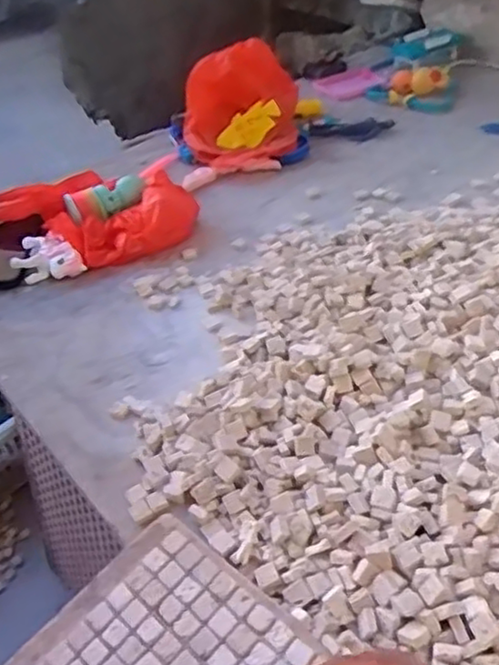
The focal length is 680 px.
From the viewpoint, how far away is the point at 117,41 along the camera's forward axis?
149.6cm

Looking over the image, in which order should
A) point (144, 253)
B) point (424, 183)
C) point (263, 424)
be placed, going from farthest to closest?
point (424, 183)
point (144, 253)
point (263, 424)

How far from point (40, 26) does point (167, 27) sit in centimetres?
92.2

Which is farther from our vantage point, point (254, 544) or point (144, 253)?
point (144, 253)

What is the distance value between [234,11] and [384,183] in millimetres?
768

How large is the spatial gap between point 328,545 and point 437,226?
1.381ft

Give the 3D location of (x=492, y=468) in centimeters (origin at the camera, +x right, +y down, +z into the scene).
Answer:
(17.8, 10.0, 50.6)

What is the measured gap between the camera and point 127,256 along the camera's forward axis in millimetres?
789

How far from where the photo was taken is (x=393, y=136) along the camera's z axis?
1.006m

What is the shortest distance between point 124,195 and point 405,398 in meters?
0.446

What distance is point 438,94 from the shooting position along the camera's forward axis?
1066mm

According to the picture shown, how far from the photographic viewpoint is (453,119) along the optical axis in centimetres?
101.8

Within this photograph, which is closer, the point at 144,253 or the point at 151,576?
the point at 151,576

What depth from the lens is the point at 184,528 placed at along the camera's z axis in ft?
1.699

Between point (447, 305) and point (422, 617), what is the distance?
31.4 centimetres

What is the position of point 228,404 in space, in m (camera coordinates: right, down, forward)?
(-0.019, 0.062, 0.590)

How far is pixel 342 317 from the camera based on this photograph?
664 mm

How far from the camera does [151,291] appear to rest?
2.470 feet

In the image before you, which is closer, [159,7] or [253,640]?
[253,640]

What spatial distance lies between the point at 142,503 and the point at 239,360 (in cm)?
17.0

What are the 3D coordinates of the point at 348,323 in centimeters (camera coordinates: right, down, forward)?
(9.5, -0.9, 65.7)

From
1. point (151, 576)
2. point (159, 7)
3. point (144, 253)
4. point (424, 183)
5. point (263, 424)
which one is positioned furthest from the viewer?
point (159, 7)

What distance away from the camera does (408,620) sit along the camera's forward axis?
0.432 m
